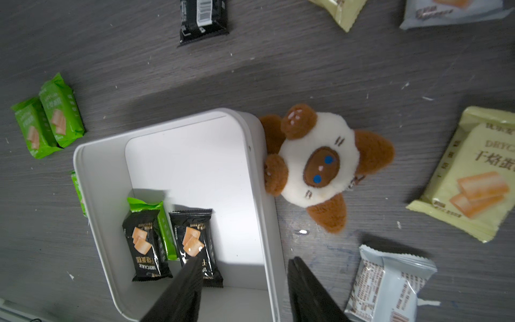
[request] Say whether the plush toy is left of the gripper.
[reply] no
[request] In the gripper frame, how far must I translate up or down so I'm aligned with the plush toy in mm? Digits only. Count up as positive.
[reply] 28
[request] Do I correct left or right to get aligned with the green packet?
[reply] left
[request] If the gripper moves 100 millimetres in the direction it points, is it still short of the plush toy, or not?
[reply] no
